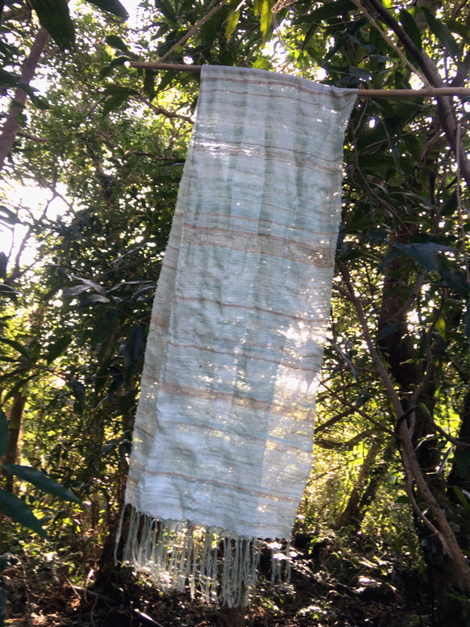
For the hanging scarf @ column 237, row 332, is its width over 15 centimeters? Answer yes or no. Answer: Yes.
